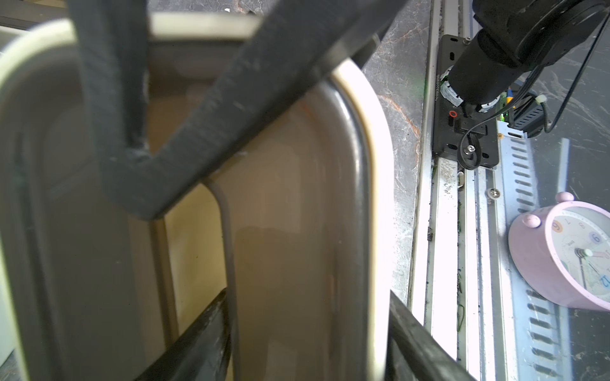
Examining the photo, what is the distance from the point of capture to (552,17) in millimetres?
158

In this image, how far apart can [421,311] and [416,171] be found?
135mm

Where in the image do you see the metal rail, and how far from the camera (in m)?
(442, 263), 0.212 m

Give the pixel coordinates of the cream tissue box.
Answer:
[296, 231]

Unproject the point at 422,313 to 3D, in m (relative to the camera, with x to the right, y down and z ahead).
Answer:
(0.108, 0.112, 0.194)

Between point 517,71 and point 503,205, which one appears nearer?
point 517,71

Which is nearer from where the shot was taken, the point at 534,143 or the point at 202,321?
the point at 202,321

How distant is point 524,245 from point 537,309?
0.055 meters

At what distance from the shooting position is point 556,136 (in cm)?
27.5

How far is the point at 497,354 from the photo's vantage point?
0.183 meters

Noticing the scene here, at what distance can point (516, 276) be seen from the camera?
208 millimetres

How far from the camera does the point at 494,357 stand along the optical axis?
7.19 inches

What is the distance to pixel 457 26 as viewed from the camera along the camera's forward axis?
1.138ft

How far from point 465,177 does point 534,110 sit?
133 mm

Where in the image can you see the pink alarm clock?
(561, 257)

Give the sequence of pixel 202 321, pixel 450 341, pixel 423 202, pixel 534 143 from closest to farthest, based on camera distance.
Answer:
pixel 202 321 < pixel 450 341 < pixel 423 202 < pixel 534 143

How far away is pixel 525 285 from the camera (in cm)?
20.5

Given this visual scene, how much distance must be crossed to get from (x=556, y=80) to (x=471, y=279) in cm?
32.0

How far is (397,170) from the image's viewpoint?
0.812 ft

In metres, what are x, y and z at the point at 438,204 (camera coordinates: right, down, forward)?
(0.148, 0.023, 0.235)
